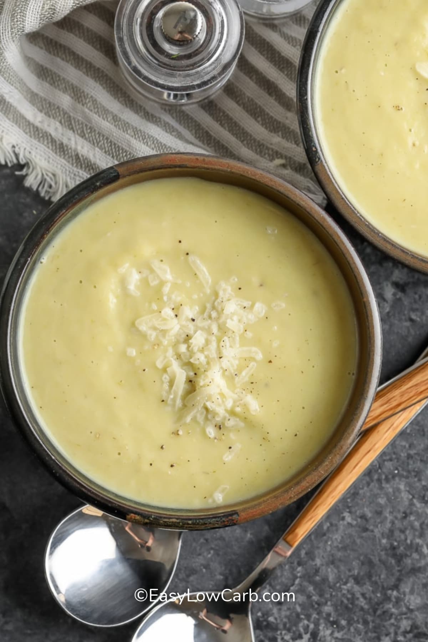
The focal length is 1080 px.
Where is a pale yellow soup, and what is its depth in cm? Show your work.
Location: (187, 342)
Endpoints: (33, 280), (344, 404)
Size in the image = √((344 - 33)² + (404 - 280)²) = 335 px
Physical size ≈ 11.2 cm
Distance = focal length × physical size / size in the image = 1080 × 11.2 / 335 = 36.1 cm
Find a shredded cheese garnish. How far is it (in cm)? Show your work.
Location: (203, 349)
Endpoints: (163, 263), (220, 494)
Size in the image = √((220 - 163)² + (494 - 263)²) = 238 px
Physical size ≈ 7.9 cm
Distance = focal length × physical size / size in the image = 1080 × 7.9 / 238 = 35.8 cm
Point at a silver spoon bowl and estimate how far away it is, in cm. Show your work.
Location: (108, 566)
Endpoints: (45, 569), (176, 564)
Size in the image = √((176 - 45)² + (569 - 564)²) = 131 px
Physical size ≈ 5.0 cm
Distance = focal length × physical size / size in the image = 1080 × 5.0 / 131 = 41.2 cm
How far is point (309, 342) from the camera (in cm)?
36.7
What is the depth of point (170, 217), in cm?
36.5
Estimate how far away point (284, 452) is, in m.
0.37
